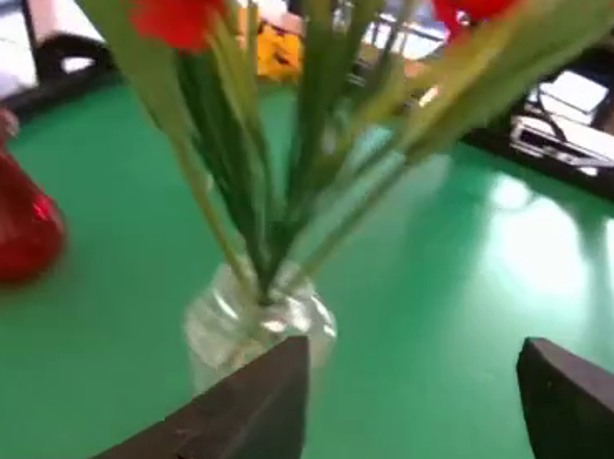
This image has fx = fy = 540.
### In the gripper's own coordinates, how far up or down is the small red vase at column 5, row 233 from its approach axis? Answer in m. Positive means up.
-0.032

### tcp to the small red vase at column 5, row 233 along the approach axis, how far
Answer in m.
0.213

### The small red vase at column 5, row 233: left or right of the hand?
left

